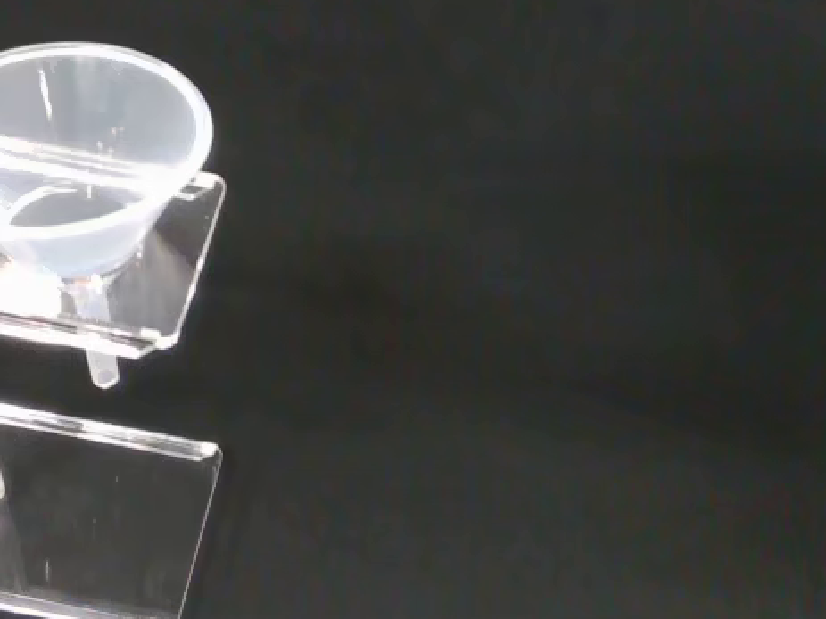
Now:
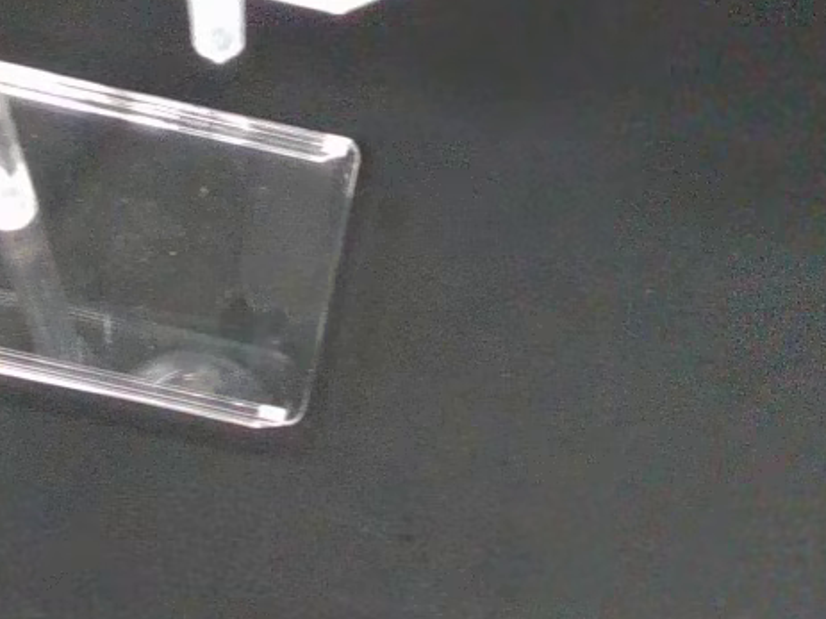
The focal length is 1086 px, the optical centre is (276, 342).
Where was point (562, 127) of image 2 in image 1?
[359, 436]
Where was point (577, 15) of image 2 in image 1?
[370, 365]
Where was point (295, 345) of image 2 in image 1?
[173, 581]
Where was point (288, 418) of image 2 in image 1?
out of view
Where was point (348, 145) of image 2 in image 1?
[215, 448]
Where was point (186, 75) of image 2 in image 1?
[110, 405]
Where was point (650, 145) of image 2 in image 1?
[417, 447]
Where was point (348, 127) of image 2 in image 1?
[220, 437]
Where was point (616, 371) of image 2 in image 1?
[392, 596]
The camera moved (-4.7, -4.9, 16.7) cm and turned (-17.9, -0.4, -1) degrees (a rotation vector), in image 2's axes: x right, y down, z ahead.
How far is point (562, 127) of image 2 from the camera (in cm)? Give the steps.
In image 1: (359, 436)
Lens distortion: small
Without the rotation = (359, 436) rotated by (17.9, 0.4, 1) degrees = (370, 94)
Disparity in x = 370 - 562 = -192 px
Pixels from centre = 370 - 276 = 94 px
Depth = (focal length · move right - pixels from centre · move ahead) / disparity = (1086 · (-4.7) - 94 · 16.7) / (-192) = (-5104.2 - 1569.8) / (-192) = -6674 / (-192) = 34.8 cm
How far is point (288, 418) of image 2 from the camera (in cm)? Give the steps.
In image 1: out of view, so can't triangulate
Depth by eye ≈ 31.4 cm
